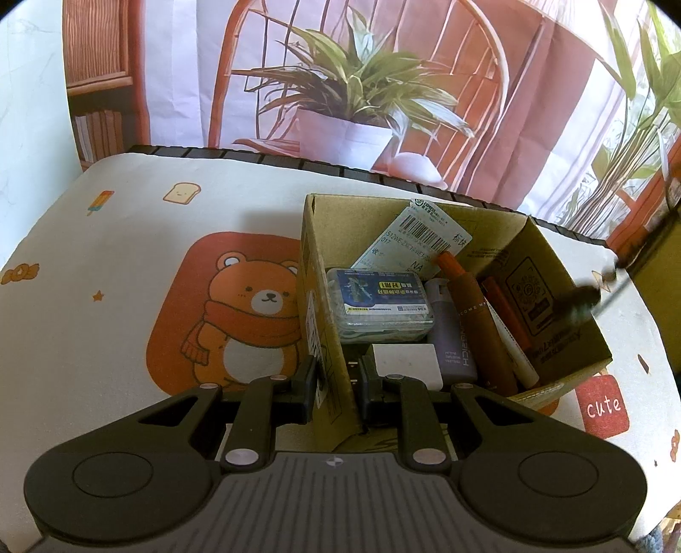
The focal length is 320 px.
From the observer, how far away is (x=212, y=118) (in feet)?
1.319

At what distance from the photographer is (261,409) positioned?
7.7 cm

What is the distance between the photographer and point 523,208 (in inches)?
18.92

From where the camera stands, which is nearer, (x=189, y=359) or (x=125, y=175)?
(x=189, y=359)

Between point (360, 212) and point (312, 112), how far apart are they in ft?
0.904

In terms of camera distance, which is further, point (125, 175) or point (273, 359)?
point (125, 175)

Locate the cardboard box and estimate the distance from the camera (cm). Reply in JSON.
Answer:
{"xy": [558, 272], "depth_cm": 21.8}

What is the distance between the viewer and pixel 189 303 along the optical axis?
0.805ft

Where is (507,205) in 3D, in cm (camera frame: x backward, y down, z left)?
(-47.9, -14.1, -29.1)

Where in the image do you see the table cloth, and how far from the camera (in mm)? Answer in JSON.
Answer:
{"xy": [107, 298], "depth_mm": 228}

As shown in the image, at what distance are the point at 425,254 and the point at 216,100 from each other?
0.372 m

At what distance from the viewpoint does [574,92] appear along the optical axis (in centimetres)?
29.8

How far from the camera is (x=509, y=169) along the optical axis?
0.428 meters

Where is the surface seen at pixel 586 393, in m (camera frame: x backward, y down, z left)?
(-0.251, 0.114, -0.267)

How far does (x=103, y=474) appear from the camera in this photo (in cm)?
4.3

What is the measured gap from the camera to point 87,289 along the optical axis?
22.9cm

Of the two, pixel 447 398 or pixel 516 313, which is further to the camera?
pixel 516 313

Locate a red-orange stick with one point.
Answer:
(507, 315)

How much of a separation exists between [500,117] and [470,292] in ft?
1.041

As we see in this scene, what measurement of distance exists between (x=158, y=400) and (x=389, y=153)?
16.61 inches
